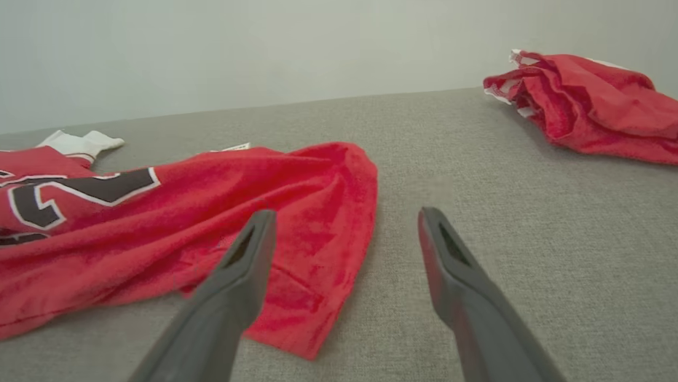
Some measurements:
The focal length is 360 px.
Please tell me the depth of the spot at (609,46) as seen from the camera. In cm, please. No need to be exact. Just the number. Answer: 55
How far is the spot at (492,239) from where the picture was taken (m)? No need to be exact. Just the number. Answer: 0.22
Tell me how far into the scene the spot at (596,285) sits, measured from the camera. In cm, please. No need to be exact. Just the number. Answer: 18
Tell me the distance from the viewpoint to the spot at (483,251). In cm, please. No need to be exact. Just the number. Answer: 21
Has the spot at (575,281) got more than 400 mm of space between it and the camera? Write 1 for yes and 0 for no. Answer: 0
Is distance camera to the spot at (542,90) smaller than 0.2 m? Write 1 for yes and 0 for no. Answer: 0
